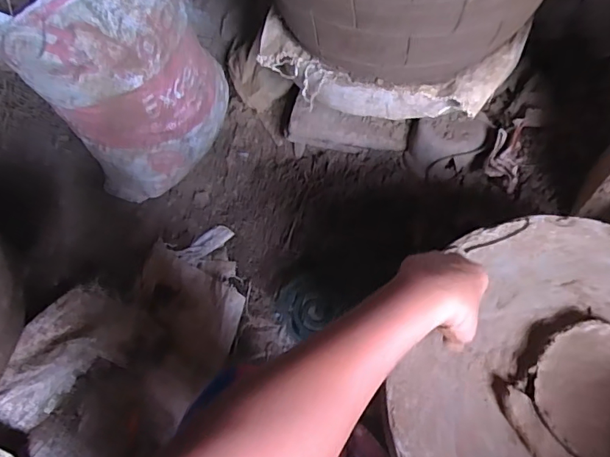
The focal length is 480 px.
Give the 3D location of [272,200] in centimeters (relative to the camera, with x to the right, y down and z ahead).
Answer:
(-5.9, -5.1, 87.7)

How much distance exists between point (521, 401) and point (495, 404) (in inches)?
0.89

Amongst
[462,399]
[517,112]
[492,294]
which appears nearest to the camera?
[462,399]

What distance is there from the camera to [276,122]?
0.935 meters

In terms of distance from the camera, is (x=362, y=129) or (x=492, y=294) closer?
(x=492, y=294)

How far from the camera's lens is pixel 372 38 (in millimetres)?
576

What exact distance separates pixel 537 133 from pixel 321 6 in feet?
1.336

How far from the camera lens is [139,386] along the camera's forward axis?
2.468 ft

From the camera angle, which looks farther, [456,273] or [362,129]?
[362,129]

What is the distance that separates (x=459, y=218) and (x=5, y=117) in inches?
36.65

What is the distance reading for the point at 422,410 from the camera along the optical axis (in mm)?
419

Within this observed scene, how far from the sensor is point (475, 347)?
44.4 centimetres

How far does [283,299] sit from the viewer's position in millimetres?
783

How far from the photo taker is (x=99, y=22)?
2.139 ft

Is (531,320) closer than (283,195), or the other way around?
(531,320)

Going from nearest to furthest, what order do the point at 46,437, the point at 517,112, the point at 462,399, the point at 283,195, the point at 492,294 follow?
the point at 462,399 < the point at 492,294 < the point at 46,437 < the point at 517,112 < the point at 283,195

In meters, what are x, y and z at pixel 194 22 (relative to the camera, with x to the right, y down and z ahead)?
(-0.242, -0.452, 1.050)

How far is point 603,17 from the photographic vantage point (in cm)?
85.9

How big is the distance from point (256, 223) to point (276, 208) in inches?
1.88

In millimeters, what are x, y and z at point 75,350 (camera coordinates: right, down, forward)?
(-354, 189, 744)

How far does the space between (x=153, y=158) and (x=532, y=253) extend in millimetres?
638

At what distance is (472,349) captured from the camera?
1.453 feet

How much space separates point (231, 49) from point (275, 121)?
0.587 feet
